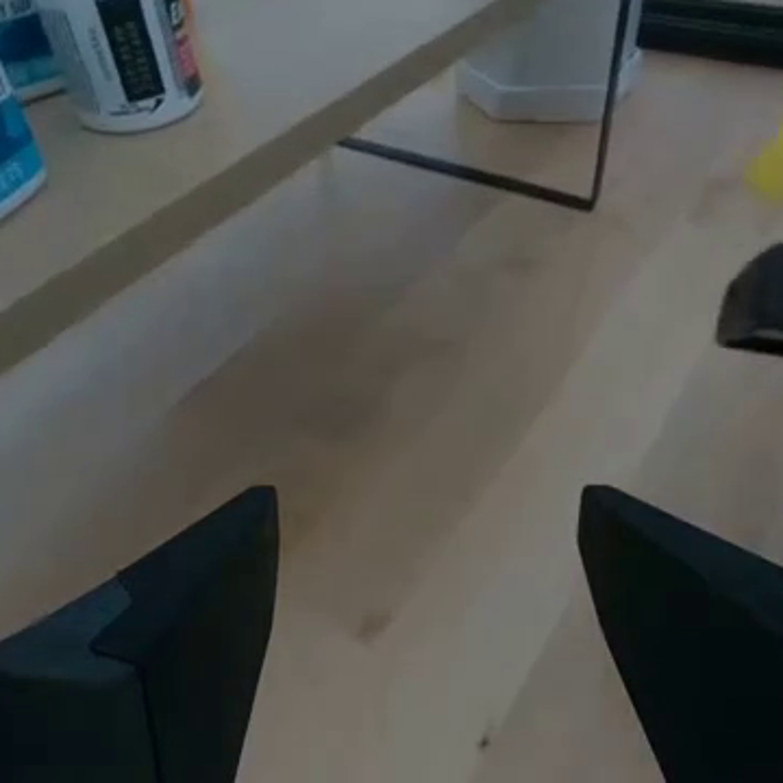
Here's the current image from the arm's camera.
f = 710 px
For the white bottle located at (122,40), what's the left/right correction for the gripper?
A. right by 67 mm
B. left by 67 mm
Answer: B.
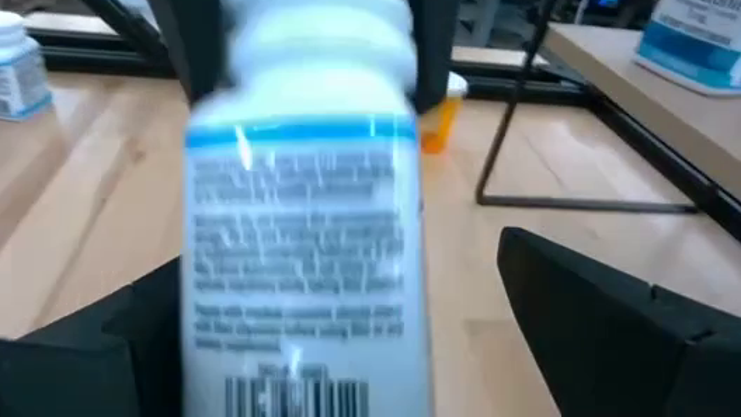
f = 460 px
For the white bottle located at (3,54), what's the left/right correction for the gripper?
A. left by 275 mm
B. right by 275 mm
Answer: A.
